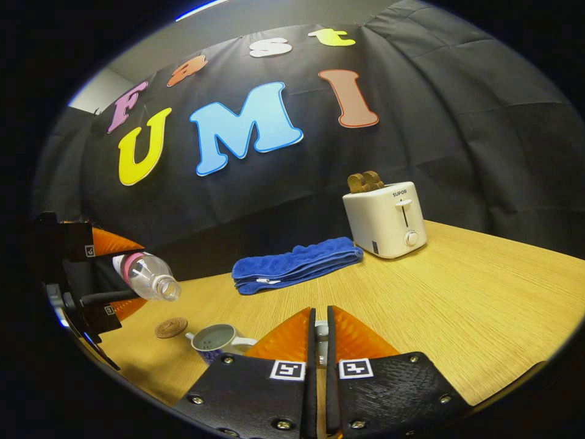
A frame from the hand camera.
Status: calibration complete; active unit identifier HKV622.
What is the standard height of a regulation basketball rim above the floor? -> 10 feet (about 3.05 metres)
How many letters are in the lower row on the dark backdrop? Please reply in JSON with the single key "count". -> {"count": 3}
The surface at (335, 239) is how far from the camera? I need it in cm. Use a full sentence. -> From the viewpoint of this photo, the surface at (335, 239) is 56.1 centimetres away.
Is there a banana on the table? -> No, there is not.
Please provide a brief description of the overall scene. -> A light wooden table stands before a black backdrop decorated with colourful letters. On the table are a toaster holding bread, a folded towel, a cup and a flat round brown object. One gripper with orange fingers is in the foreground, and another at the left is beside a clear plastic bottle.
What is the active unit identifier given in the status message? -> HKV622
